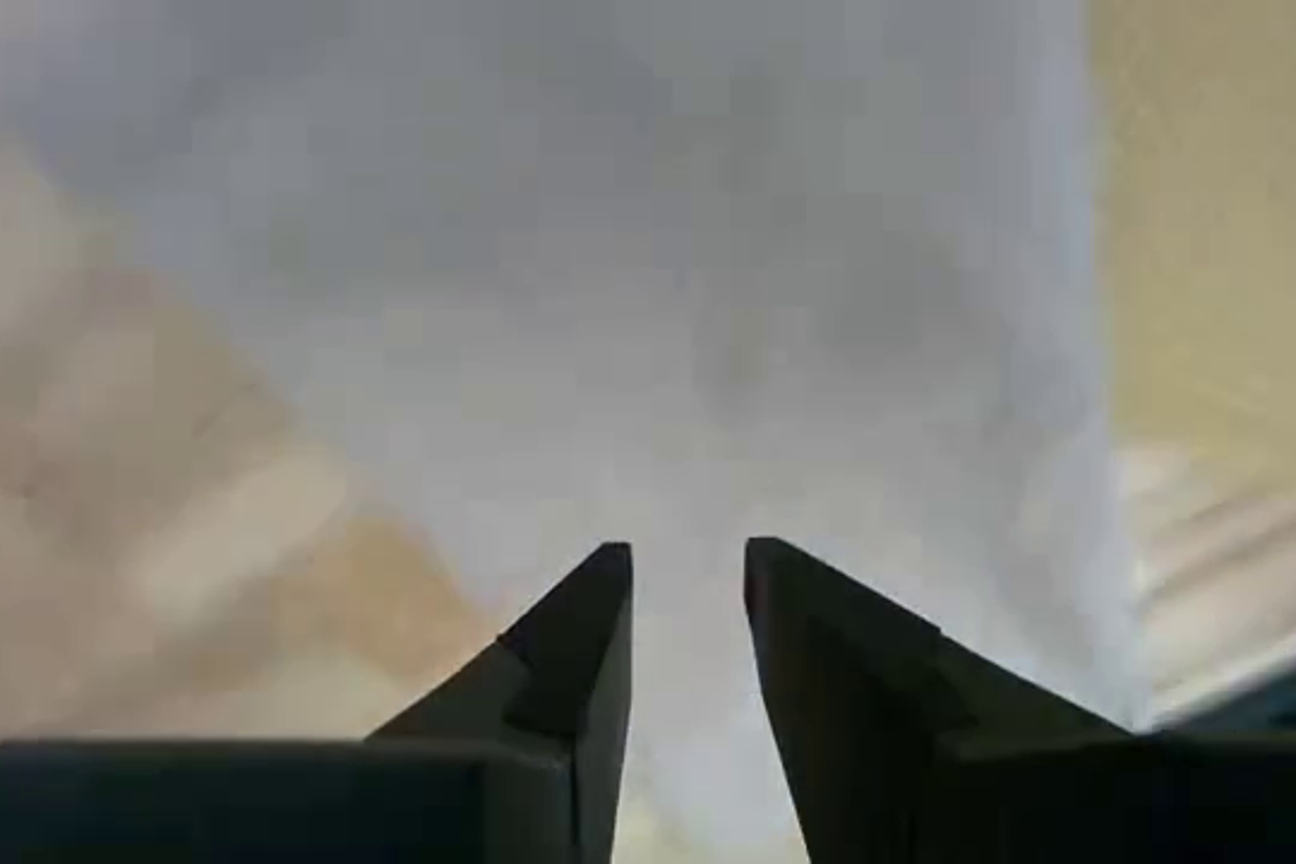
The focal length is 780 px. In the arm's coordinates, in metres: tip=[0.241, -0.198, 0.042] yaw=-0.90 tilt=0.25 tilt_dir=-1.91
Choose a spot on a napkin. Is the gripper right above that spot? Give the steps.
Napkin: at (639, 286)
Where the gripper would land: (641, 411)
Error right in the picture ≈ -0.001 m
Error up in the picture ≈ 0.025 m
Picture right, in the arm's axes = (cos(yaw), sin(yaw)) = (cos(-0.90), sin(-0.90)) = (0.622, -0.783)
Picture up, in the arm's axes = (-sin(yaw), cos(yaw)) = (0.783, 0.622)
Move = error right · picture right + error up · picture up = -0.001 · (0.622, -0.783) + 0.025 · (0.783, 0.622) = (0.019, 0.016) m
Goal = tip + move = (0.241, -0.198) + (0.019, 0.016) = (0.260, -0.182) m
Distance to move = √(0.019² + 0.016²) = 0.025 m
Lined up (within 0.02 m)? 0.025 ≥ 0.02, so no
